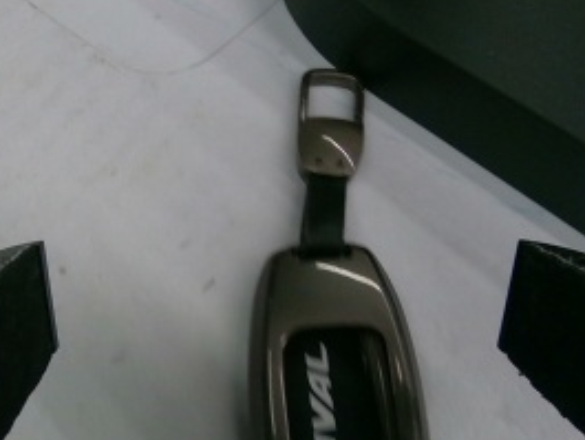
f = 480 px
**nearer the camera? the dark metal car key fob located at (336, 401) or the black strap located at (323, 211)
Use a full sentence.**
Of the dark metal car key fob located at (336, 401) and the black strap located at (323, 211), the camera is closer to the dark metal car key fob.

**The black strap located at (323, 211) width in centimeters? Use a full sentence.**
The physical width of the black strap located at (323, 211) comes out to 1.1 cm.

